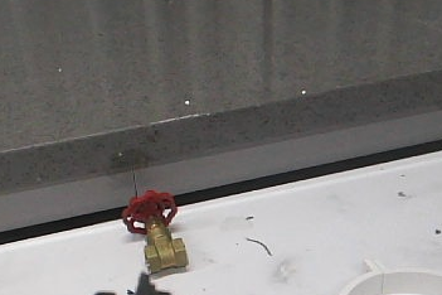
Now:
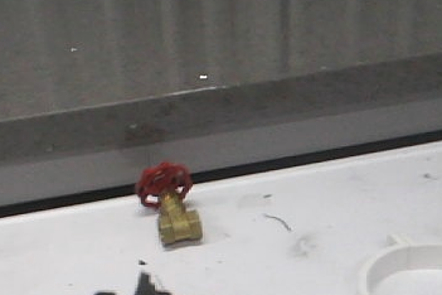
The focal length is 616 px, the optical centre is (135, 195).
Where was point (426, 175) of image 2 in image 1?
[400, 194]
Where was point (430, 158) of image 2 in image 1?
[405, 175]
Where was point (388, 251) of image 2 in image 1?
[362, 279]
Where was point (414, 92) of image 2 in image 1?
[390, 112]
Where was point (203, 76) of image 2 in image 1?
[187, 101]
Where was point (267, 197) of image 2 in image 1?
[249, 219]
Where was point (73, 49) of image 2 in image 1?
[59, 70]
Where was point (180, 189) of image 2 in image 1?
[166, 214]
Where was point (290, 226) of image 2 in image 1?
[271, 250]
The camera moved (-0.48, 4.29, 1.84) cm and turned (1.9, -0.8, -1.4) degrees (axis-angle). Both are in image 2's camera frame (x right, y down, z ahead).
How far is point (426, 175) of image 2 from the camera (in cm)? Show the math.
In image 1: (400, 194)
Lens distortion: small
Without the rotation = (400, 194) rotated by (-1.9, 0.8, 1.4) degrees = (410, 221)
Shift in y = 221 - 175 = 46 px
Pixels from centre = 221 - 195 = 26 px
Depth = (focal length * move down - pixels from centre * move ahead) / shift = (616 * 4.29 - 26 * 1.84) / 46 = (2642.64 - 47.84) / 46 = 2594.8 / 46 = 56.4 cm
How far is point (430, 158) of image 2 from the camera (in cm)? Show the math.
In image 1: (405, 175)
Lens distortion: small
Without the rotation = (405, 175) rotated by (-1.9, 0.8, 1.4) degrees = (415, 202)
Shift in y = 202 - 158 = 44 px
Pixels from centre = 202 - 195 = 7 px
Depth = (focal length * move down - pixels from centre * move ahead) / shift = (616 * 4.29 - 7 * 1.84) / 44 = (2642.64 - 12.88) / 44 = 2629.76 / 44 = 59.8 cm
